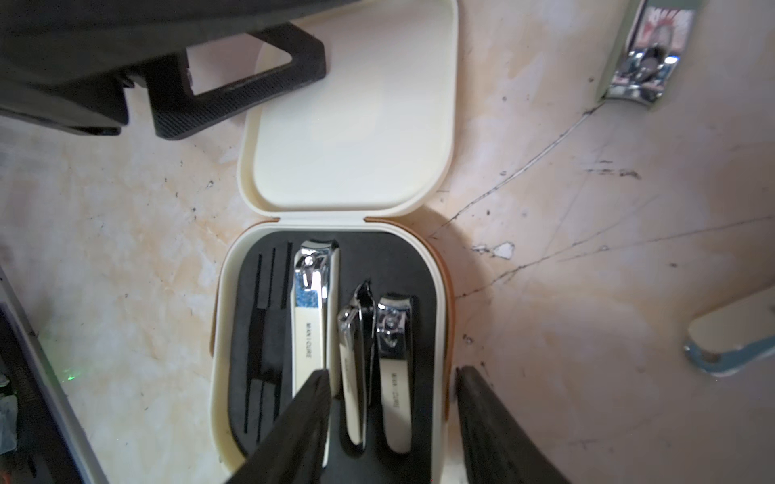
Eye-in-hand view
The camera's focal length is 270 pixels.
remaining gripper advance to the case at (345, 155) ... 7.0 cm
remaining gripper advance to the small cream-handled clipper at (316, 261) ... 3.0 cm
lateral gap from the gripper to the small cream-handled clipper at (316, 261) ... left: 2.9 cm
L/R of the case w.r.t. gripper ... left
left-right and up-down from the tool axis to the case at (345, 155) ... left: 2.1 cm, up: 6.3 cm
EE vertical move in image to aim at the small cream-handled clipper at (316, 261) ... up
